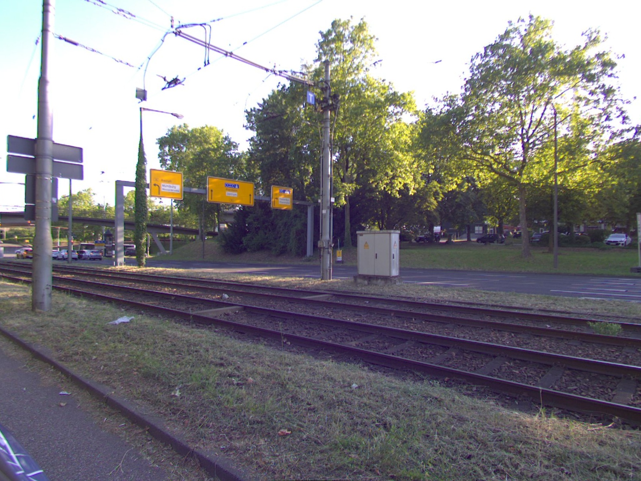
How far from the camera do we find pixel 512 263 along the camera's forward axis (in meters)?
28.1

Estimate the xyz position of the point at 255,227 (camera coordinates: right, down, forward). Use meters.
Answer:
(-7.88, -1.54, 48.43)

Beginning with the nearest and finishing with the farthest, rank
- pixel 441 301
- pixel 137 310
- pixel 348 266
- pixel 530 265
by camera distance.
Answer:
pixel 137 310 → pixel 441 301 → pixel 530 265 → pixel 348 266

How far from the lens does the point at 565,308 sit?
8930 millimetres

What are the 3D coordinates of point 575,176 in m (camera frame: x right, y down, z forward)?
(19.54, -4.80, 30.69)

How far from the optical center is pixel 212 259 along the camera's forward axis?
170ft

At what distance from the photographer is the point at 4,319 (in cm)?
760

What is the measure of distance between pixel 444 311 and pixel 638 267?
61.5 feet

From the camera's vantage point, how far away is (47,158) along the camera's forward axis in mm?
8296

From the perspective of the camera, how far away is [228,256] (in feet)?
168

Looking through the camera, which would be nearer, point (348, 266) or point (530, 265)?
point (530, 265)

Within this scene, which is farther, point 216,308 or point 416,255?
point 416,255

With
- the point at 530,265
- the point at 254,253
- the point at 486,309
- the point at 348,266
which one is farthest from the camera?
the point at 254,253

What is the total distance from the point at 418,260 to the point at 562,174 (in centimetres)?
1200

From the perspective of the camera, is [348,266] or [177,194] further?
[348,266]

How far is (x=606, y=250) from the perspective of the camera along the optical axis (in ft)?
132

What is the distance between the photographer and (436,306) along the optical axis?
9819 millimetres

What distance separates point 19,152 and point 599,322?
11935 mm

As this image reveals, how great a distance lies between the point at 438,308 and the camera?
32.0ft

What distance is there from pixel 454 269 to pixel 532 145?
945 centimetres

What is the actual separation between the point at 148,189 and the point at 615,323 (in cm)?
2770

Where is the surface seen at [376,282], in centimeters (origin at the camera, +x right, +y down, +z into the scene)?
(183, 132, 1307)

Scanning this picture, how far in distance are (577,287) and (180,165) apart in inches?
2256
